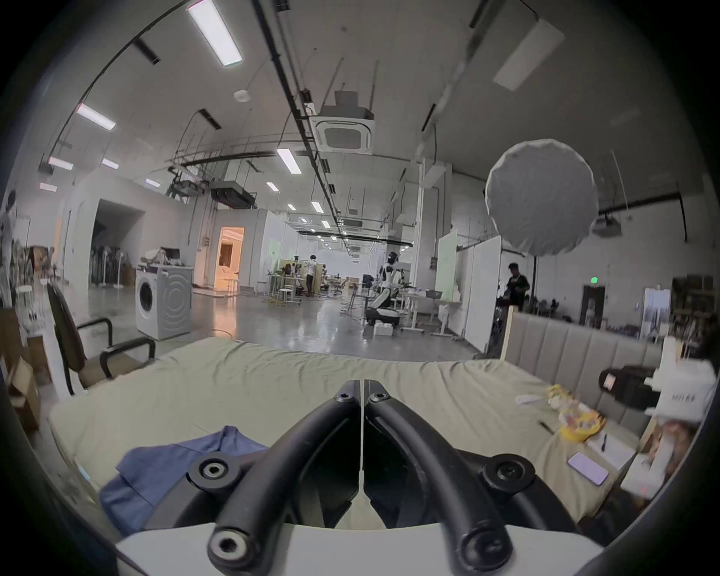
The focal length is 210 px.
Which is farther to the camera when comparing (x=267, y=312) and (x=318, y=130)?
(x=267, y=312)

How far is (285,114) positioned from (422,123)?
360.8 cm

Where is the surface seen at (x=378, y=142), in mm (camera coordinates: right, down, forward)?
(545, -4422, 5476)

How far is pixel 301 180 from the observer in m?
6.998

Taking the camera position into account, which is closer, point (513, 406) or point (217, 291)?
point (513, 406)

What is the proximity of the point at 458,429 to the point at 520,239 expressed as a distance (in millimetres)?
1307

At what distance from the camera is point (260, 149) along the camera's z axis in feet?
17.961

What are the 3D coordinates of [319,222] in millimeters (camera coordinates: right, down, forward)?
(-1564, -2505, 7769)

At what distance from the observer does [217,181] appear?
5246mm

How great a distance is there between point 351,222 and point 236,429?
26.498ft

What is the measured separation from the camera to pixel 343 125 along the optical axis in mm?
2678

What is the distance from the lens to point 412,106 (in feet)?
12.379

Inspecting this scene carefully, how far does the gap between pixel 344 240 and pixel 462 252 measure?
450.1 centimetres

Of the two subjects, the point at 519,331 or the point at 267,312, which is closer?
the point at 519,331

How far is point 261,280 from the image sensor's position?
674.2 cm

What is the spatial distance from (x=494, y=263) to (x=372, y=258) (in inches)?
200.29

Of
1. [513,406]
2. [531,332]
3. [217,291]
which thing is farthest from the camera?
[217,291]

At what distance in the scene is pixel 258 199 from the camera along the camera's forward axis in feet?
23.388

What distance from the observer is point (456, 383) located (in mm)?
897

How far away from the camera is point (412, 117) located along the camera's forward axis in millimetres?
4158

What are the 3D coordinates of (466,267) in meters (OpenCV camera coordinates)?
(2.044, -0.405, 3.798)

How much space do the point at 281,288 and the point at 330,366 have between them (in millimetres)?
5670

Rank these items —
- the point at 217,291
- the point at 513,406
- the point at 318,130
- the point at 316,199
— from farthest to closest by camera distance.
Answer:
the point at 316,199 > the point at 217,291 > the point at 318,130 > the point at 513,406
